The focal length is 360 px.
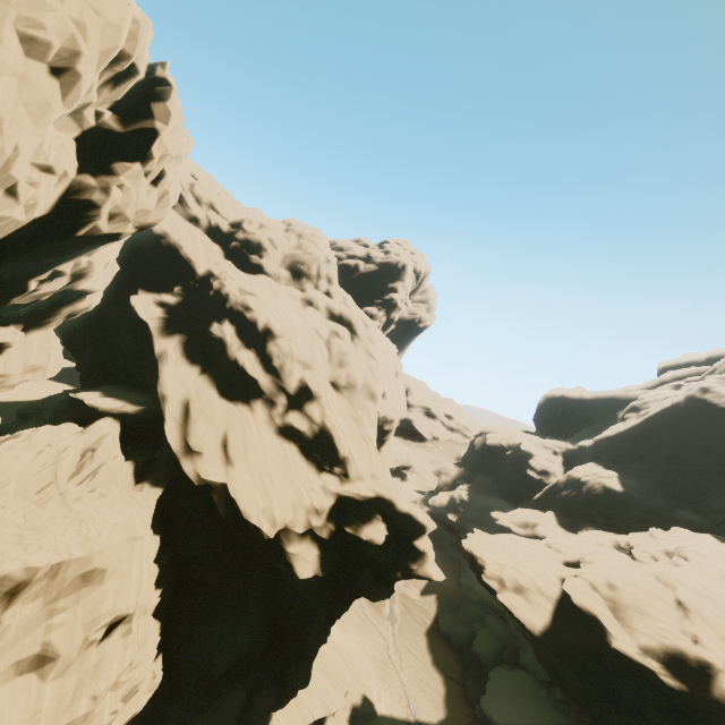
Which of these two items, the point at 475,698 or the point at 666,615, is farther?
the point at 475,698

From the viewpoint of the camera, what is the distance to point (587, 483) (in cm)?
5191

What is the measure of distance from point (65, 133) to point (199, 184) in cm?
2516

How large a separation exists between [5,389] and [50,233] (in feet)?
41.9

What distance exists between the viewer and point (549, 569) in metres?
33.6

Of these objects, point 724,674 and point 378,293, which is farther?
point 378,293

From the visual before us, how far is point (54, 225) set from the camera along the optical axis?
14.7 m

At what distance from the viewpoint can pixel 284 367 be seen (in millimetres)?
28688

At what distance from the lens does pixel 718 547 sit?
37.0 m

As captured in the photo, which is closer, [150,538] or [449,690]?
[150,538]

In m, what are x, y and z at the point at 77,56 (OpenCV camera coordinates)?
(-9.57, -10.29, 12.17)

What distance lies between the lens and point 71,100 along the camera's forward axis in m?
13.2

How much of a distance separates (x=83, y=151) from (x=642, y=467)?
70.7 meters

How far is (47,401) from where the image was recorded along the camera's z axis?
37062 mm

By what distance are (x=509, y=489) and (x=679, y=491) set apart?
2389cm

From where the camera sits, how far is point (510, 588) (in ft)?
103

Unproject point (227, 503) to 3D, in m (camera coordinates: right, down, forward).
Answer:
(-8.06, 8.40, 21.59)

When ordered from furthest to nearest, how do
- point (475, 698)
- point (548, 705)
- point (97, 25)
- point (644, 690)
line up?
point (475, 698) → point (548, 705) → point (644, 690) → point (97, 25)

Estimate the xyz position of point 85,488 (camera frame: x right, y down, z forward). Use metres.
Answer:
(-13.49, 6.15, 17.66)

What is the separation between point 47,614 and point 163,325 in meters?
20.1

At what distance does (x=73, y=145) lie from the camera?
15062 mm

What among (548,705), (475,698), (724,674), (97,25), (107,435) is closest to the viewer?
(97,25)

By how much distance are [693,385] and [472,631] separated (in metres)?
50.4
